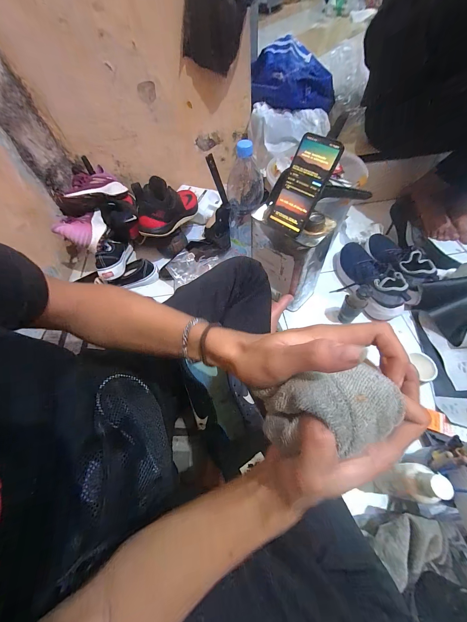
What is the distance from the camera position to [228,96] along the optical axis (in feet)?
2.361

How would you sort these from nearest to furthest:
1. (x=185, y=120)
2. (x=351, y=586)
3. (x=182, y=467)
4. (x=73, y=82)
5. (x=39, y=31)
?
(x=351, y=586) < (x=182, y=467) < (x=39, y=31) < (x=73, y=82) < (x=185, y=120)

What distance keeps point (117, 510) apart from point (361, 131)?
1.237 meters

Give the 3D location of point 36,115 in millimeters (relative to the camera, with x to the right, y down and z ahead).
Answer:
(-535, -532, 661)

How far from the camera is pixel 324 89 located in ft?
2.247

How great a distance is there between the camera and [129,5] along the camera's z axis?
67.1 cm

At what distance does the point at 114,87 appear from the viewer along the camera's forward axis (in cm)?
65.6

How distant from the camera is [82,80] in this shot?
628mm

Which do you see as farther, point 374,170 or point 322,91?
point 374,170

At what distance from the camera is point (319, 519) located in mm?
333

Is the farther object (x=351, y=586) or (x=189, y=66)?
(x=189, y=66)

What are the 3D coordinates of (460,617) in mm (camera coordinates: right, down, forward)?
(256, 347, 274)

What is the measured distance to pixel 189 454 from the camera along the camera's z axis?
1.482 ft

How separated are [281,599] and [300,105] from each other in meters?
1.023

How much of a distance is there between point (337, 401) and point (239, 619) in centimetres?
31.4

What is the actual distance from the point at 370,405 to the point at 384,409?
0.038 ft

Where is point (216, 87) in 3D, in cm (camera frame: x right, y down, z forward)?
(-5.0, -64.2, 69.8)

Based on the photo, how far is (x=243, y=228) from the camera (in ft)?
2.346

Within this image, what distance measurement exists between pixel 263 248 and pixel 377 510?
21.59 inches

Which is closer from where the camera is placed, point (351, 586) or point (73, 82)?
point (351, 586)

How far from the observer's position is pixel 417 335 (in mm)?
608

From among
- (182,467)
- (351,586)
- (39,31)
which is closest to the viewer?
(351,586)

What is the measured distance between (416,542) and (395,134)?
1054mm
